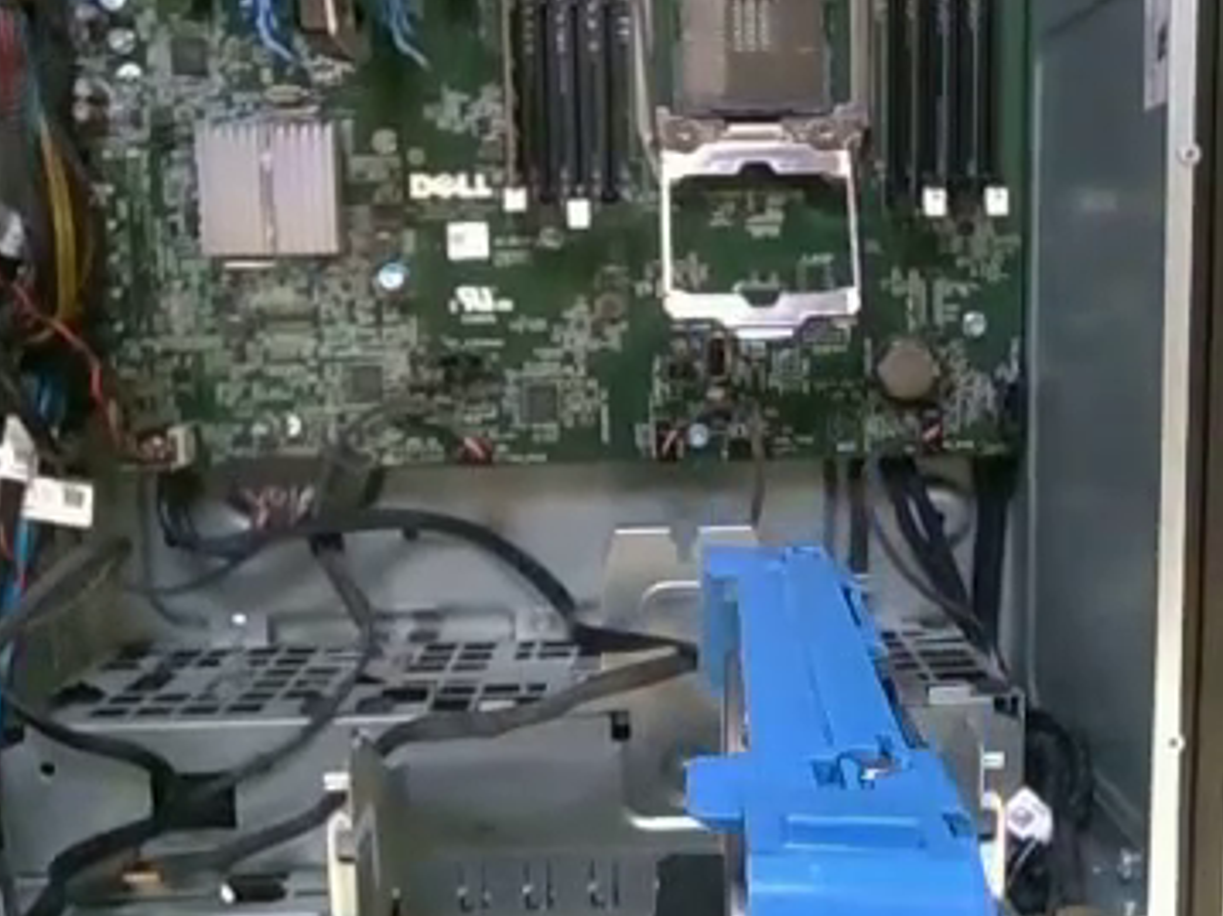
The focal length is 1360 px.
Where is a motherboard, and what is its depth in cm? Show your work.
Pixel: (548, 35)
Edge pixels: (73, 59), (1023, 59)
Apparent size = 1023 - 73 = 950 px
Actual size ≈ 31.1 cm
Depth = focal length · actual size / apparent size = 1360 · 31.1 / 950 = 44.5 cm
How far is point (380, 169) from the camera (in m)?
0.45
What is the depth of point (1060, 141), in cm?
42.5
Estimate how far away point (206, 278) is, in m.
0.45
